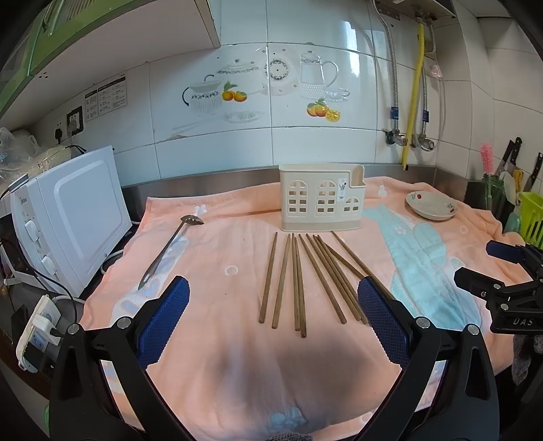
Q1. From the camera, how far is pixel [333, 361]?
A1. Roughly 0.198 metres.

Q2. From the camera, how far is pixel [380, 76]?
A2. Roughly 0.468 metres.

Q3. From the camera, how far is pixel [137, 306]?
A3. Roughly 0.268 metres.

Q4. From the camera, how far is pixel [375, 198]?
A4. Roughly 0.604 metres.

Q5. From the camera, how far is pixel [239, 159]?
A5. Roughly 0.546 metres.

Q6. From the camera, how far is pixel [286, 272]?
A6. Roughly 0.350 metres.

